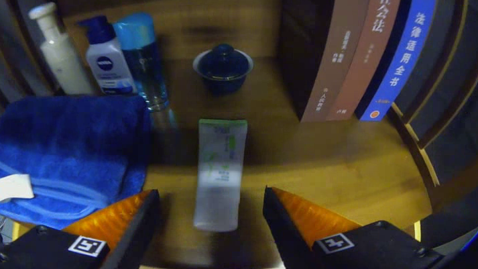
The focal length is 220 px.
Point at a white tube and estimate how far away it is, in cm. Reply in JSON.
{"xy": [220, 173], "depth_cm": 20.4}
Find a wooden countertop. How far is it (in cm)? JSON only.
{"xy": [348, 170], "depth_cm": 19.2}
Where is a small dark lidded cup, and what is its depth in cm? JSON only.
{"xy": [222, 68], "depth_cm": 25.9}
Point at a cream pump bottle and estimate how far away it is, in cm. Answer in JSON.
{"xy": [60, 52], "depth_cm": 21.5}
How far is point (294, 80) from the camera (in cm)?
26.8
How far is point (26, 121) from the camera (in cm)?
17.4
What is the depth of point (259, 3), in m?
0.29
